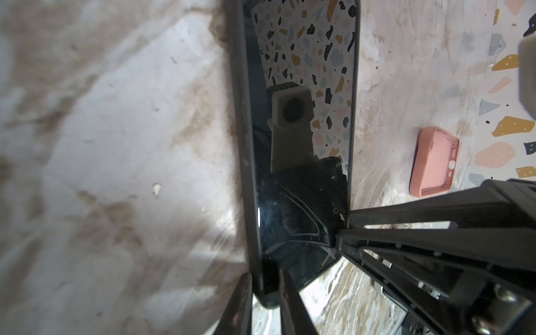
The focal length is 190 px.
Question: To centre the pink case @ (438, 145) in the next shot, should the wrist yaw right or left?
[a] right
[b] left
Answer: a

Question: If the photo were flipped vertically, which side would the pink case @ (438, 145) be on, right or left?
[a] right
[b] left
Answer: a

